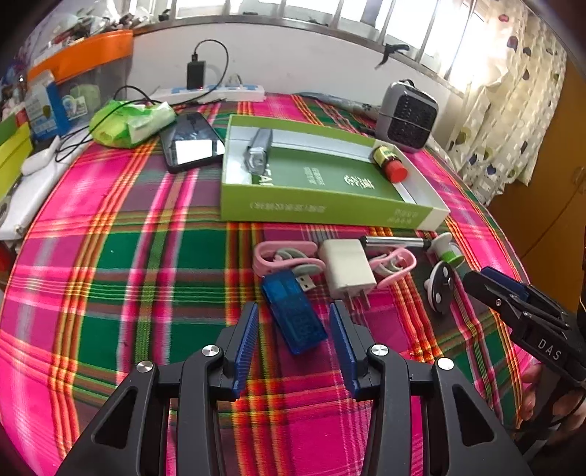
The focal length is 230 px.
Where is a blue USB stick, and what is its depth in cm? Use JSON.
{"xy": [300, 324], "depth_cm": 12.6}
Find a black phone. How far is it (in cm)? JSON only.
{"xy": [190, 142], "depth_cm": 23.7}
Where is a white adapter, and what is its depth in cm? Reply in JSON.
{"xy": [348, 273], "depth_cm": 15.1}
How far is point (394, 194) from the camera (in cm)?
26.0
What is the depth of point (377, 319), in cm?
15.3
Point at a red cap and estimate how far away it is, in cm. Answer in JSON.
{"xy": [395, 171], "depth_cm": 26.1}
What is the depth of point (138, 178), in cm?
19.7
